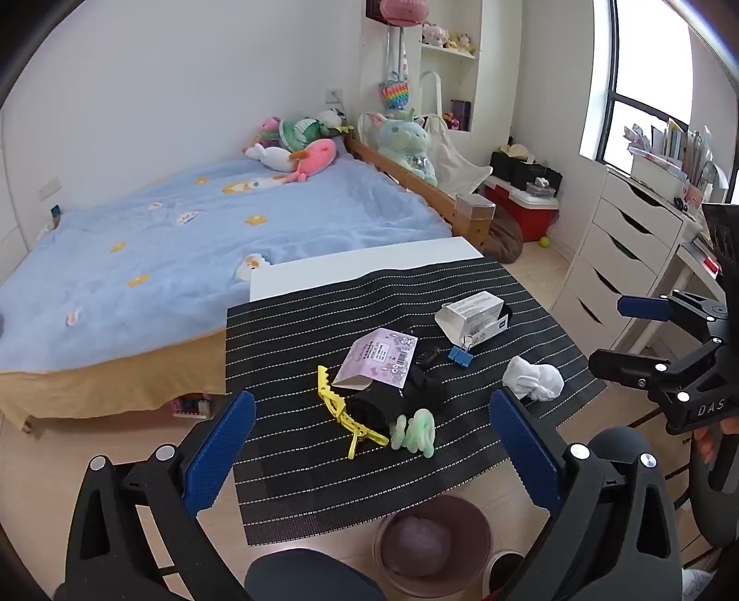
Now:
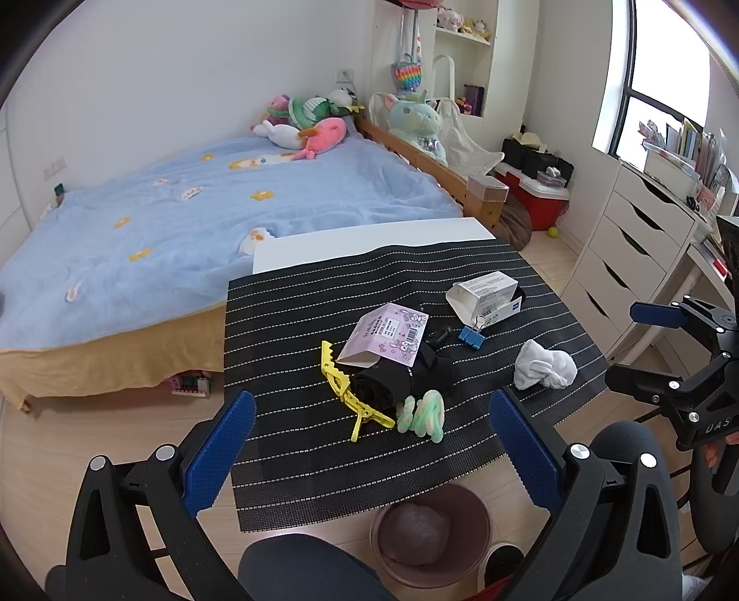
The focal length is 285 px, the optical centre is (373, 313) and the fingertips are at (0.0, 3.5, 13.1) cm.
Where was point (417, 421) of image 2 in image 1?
[409, 438]
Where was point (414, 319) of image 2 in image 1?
[404, 342]
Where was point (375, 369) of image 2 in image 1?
[368, 392]
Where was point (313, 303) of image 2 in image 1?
[308, 329]
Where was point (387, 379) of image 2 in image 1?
[379, 400]
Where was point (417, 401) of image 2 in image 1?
[408, 419]
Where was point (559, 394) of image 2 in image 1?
[547, 406]
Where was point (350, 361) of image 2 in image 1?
[344, 384]
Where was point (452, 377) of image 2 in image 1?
[442, 396]
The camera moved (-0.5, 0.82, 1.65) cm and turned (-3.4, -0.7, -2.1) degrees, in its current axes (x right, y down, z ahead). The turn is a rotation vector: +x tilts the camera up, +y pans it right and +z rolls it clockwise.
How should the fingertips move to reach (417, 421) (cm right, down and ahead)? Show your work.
Same point in image 1: (409, 438)
Lens distortion: too large to triangulate
Estimated depth ~ 20.8 cm
Right of the camera ~ 3.4 cm
Down from the camera ~ 8.3 cm
Offset = (right, down, depth) - fingertips = (3.4, 8.3, 20.8) - (0.0, 3.5, 13.1) = (3.4, 4.8, 7.7) cm
Between the fingers? no
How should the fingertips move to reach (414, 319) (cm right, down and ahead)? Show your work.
Same point in image 1: (404, 342)
Lens distortion: small
With the camera's turn undone = (404, 342) rotated by (3.4, 0.7, 2.1) degrees = (407, 326)
Shift in x = 407 - 414 = -7 px, too small to triangulate
Estimated depth ~ 26.5 cm
Right of the camera = (x - centre x) * depth / focal length = (414 - 373) * 26.5 / 285 = 3.8 cm
Down from the camera = (y - centre y) * depth / focal length = (319 - 313) * 26.5 / 285 = 0.6 cm
Offset = (right, down, depth) - fingertips = (3.8, 0.6, 26.5) - (0.0, 3.5, 13.1) = (3.8, -2.9, 13.4) cm
Between the fingers? no
